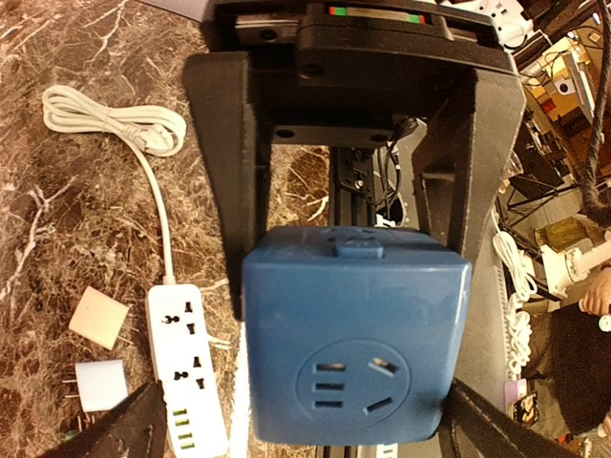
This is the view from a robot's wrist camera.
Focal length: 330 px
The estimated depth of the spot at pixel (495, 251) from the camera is 0.672 m.
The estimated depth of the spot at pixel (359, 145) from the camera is 0.138 m.
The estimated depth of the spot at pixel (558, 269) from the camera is 0.766 m.
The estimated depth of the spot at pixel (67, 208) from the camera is 0.272 m.
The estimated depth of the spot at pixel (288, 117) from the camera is 0.125 m.
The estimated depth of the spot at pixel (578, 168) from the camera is 3.273 m.
